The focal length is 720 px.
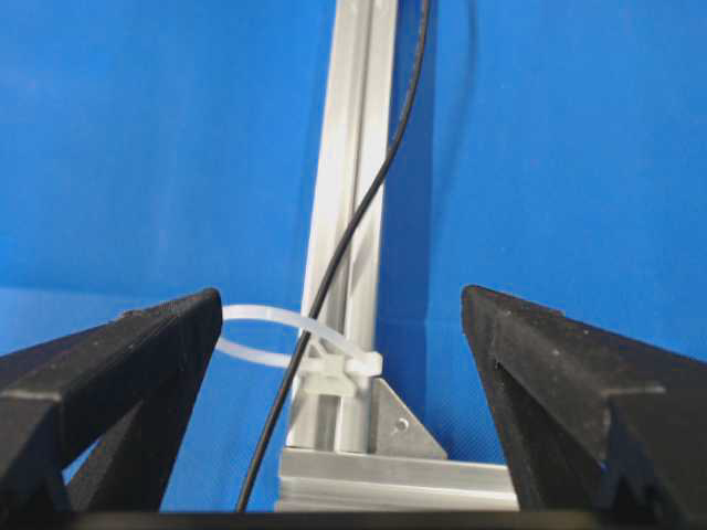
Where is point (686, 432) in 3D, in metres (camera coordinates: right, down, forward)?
(0.036, 0.017, 0.076)

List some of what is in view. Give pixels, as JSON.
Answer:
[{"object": "wire", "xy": [361, 210]}]

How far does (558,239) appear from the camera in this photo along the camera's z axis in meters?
0.325

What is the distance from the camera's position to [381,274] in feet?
1.038

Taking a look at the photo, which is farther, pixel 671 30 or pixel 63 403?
pixel 671 30

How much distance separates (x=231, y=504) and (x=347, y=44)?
20.9 centimetres

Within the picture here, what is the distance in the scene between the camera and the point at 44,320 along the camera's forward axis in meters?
0.305

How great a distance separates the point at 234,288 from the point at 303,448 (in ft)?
0.287

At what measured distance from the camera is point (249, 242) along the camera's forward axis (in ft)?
1.061

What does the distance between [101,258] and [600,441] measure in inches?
10.76

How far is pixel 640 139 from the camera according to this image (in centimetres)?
35.0

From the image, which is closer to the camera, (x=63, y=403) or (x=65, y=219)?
(x=63, y=403)

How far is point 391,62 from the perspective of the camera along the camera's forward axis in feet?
1.093

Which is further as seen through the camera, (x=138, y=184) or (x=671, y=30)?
(x=671, y=30)

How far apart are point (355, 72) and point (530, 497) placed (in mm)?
249

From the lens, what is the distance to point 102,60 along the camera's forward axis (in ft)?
1.211

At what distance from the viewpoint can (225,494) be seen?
274 mm

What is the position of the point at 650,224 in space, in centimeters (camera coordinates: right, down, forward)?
(13.8, -2.3, 32.8)
